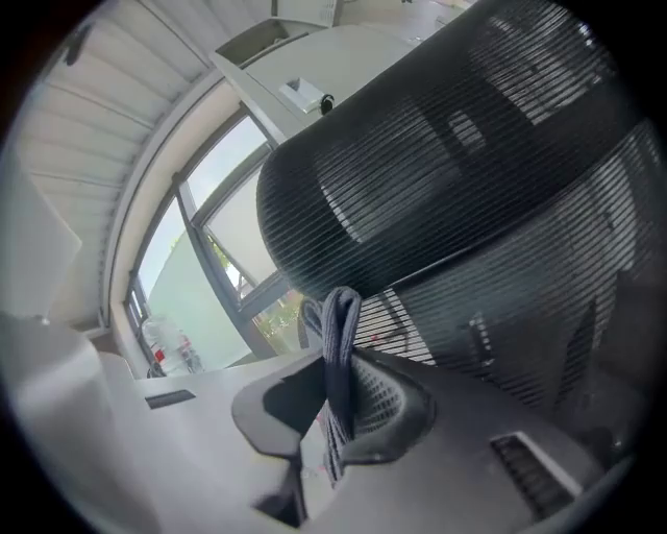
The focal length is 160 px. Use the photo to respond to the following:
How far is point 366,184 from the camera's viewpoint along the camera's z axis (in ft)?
0.30

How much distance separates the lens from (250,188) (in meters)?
1.04

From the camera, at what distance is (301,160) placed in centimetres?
9.9

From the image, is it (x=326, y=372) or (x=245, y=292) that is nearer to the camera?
(x=326, y=372)

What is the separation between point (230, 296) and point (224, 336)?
437 mm

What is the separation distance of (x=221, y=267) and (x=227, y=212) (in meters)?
0.44

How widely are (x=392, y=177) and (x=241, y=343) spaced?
4.918 ft

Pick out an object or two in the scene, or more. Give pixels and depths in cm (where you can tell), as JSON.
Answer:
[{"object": "folded dark blue-grey cloth", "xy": [337, 350], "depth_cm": 9.2}, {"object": "backrest", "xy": [470, 188]}]

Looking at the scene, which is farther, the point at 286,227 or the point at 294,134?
the point at 294,134

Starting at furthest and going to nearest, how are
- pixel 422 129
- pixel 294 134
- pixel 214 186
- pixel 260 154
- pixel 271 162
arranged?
pixel 214 186 → pixel 260 154 → pixel 294 134 → pixel 271 162 → pixel 422 129

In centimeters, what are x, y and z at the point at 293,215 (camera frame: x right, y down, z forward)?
(-3.0, -3.6, 10.3)

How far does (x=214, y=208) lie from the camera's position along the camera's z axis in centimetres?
102.8

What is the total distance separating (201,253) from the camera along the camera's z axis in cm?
100.1

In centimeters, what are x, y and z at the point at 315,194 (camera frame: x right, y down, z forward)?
(-1.5, -4.9, 10.0)

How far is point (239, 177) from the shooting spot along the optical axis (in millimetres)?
976

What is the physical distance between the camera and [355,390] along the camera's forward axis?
88 mm

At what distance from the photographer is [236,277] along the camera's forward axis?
3.697ft

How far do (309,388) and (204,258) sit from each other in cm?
137.4
